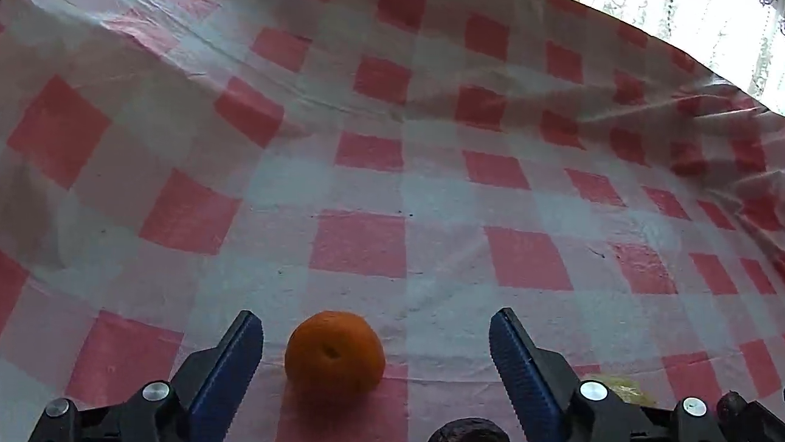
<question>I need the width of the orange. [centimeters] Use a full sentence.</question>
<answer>The estimated width of the orange is 4.1 centimeters.</answer>
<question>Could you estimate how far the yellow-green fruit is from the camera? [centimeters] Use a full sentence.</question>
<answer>The yellow-green fruit sits 13.9 centimeters from the camera.</answer>
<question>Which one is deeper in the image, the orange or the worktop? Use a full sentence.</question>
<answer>Comparing the worktop with the orange, the object at greater depth is the worktop.</answer>
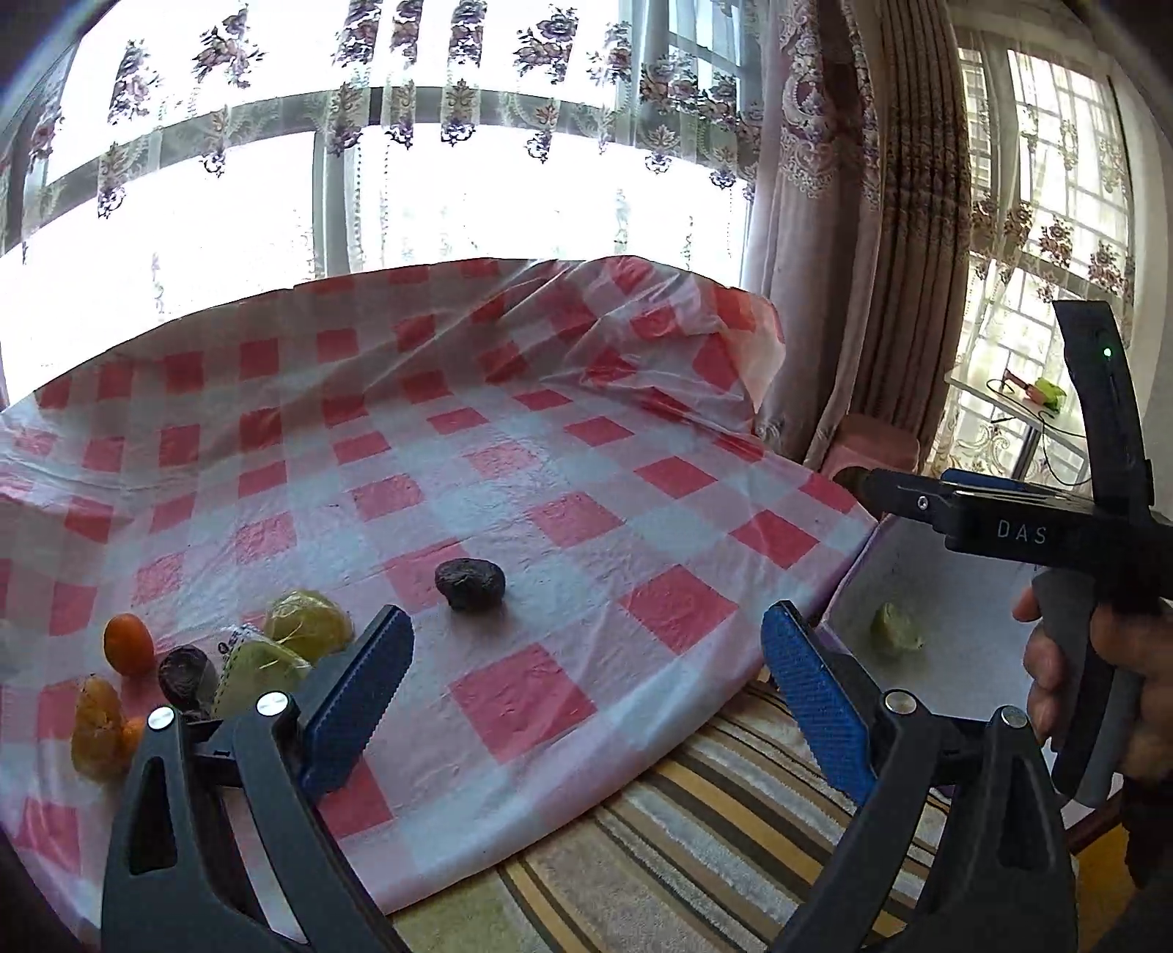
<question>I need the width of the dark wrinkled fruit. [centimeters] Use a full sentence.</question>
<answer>The estimated width of the dark wrinkled fruit is 4.1 centimeters.</answer>
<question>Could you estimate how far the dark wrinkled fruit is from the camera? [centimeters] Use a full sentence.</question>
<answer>The dark wrinkled fruit sits 24.1 centimeters from the camera.</answer>
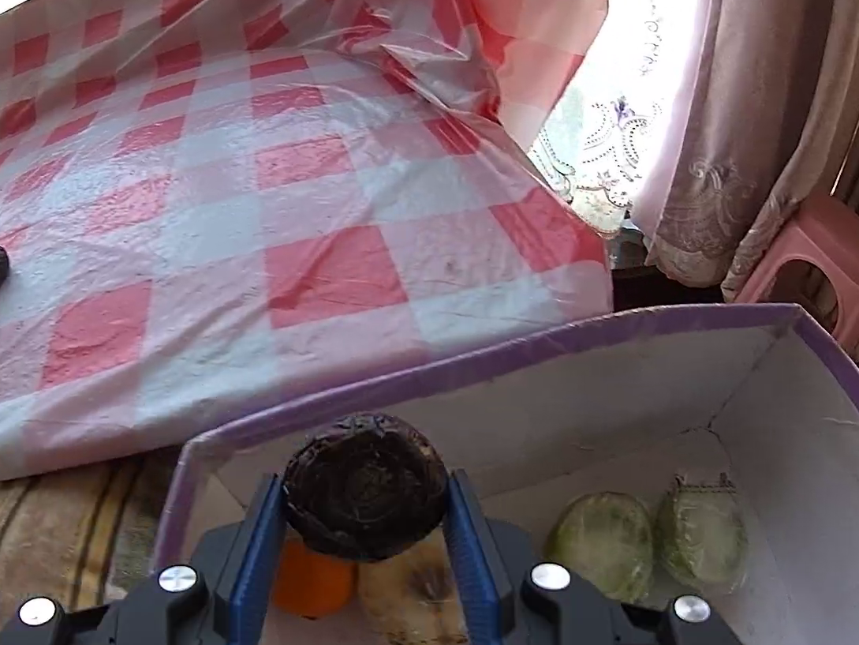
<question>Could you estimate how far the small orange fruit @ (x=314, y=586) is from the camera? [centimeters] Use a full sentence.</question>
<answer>The small orange fruit @ (x=314, y=586) sits 20.0 centimeters from the camera.</answer>
